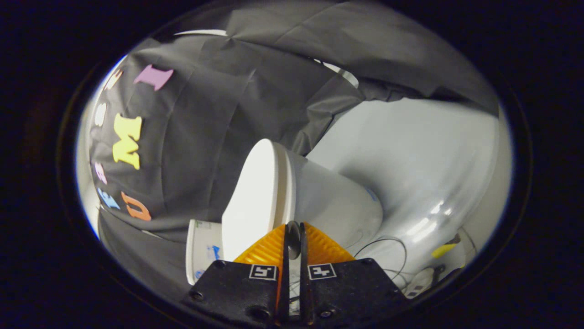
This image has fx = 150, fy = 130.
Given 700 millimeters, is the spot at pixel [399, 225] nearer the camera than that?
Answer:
Yes.
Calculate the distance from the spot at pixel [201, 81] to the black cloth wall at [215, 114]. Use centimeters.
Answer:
28 centimeters.
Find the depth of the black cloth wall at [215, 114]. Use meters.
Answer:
0.76 meters.
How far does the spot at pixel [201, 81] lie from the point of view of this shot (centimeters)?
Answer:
59 centimeters.
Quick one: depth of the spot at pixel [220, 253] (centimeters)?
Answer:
41 centimeters.
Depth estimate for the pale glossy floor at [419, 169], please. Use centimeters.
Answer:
38 centimeters.
